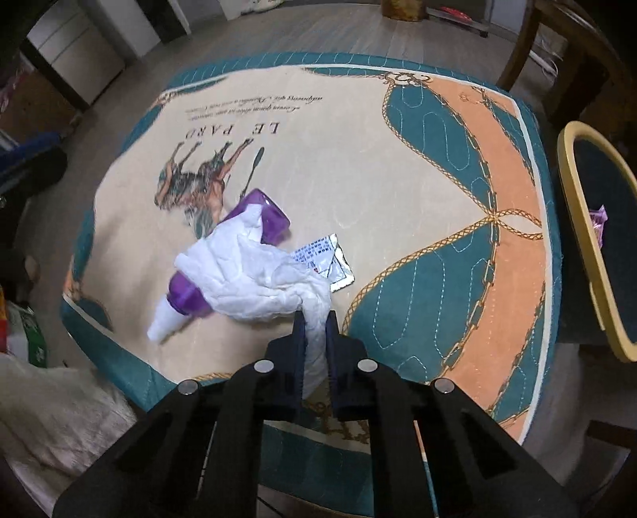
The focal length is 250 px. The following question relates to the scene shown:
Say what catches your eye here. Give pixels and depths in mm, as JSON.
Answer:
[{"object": "table", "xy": [398, 167], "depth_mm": 159}, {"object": "crumpled white tissue", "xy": [255, 271], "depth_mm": 118}, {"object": "small silver sachet", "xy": [331, 259], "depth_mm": 147}, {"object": "purple spray bottle", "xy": [266, 215], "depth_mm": 132}]

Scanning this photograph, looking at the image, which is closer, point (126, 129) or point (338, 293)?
point (338, 293)

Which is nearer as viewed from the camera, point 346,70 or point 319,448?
point 319,448

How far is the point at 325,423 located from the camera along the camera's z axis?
12.0 centimetres

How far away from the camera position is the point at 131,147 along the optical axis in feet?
0.76

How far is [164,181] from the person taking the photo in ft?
0.65

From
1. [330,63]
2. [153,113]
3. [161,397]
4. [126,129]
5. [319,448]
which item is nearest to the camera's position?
[319,448]

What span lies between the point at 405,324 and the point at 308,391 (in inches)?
2.63

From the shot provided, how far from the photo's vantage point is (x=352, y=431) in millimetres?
116

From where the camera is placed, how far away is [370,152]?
16.7 cm

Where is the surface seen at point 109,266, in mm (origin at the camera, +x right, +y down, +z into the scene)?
(-208, 6, 182)

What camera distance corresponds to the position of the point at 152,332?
13.8 cm

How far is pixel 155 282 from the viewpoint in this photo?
16.6 cm

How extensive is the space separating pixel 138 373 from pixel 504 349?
0.27m

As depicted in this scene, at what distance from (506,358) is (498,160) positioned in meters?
0.15

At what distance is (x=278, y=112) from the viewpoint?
0.19 meters

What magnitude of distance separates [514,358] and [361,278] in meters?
0.12

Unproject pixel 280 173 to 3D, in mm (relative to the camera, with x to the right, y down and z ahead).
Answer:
(-27, -66, 175)
